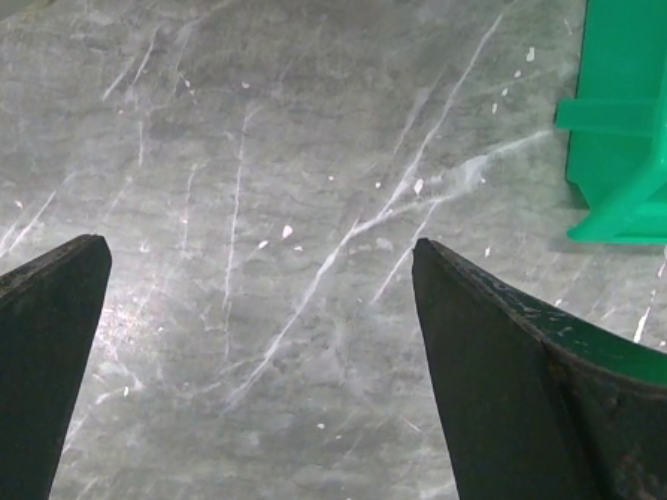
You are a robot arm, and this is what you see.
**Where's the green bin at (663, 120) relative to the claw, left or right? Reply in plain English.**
Right for the green bin.

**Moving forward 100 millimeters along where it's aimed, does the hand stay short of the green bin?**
no

